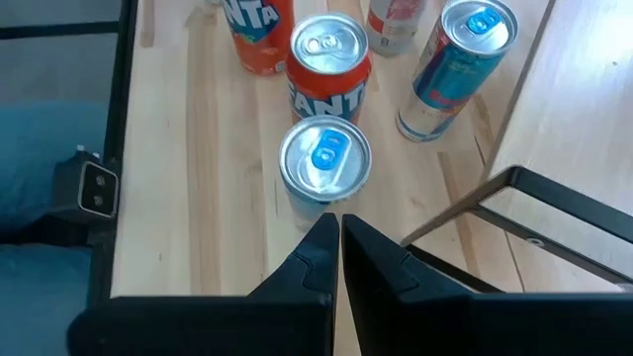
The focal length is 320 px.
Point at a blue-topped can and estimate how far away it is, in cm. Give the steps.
Location: (476, 31)
Edges: (425, 48), (478, 87)
Size in the image = √((478 − 425)² + (87 − 48)²) = 66 px
Real size ≈ 4.8 cm
Distance = focal length × real size ÷ size in the image = 320 × 4.8 ÷ 66 = 23.3 cm
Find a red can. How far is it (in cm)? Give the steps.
Location: (328, 63)
Edges: (287, 68), (370, 68)
Size in the image = 370 − 287 = 83 px
Real size ≈ 5.9 cm
Distance = focal length × real size ÷ size in the image = 320 × 5.9 ÷ 83 = 22.7 cm
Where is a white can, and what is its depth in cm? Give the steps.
Location: (323, 151)
Edges: (286, 185), (362, 133)
Size in the image = √((362 − 286)² + (185 − 133)²) = 92 px
Real size ≈ 5.3 cm
Distance = focal length × real size ÷ size in the image = 320 × 5.3 ÷ 92 = 18.4 cm
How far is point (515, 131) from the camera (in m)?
0.173
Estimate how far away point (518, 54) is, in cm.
36.8
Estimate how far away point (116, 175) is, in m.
0.310
